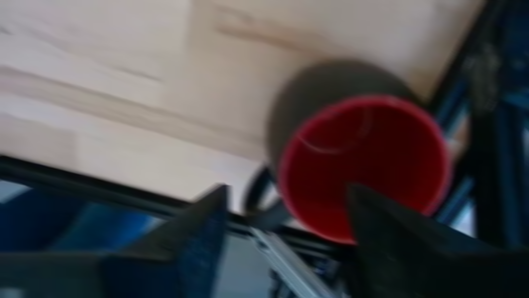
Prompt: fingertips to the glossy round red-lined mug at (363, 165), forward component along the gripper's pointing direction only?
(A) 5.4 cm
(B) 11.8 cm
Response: B

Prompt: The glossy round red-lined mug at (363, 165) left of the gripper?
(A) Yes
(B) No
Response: B

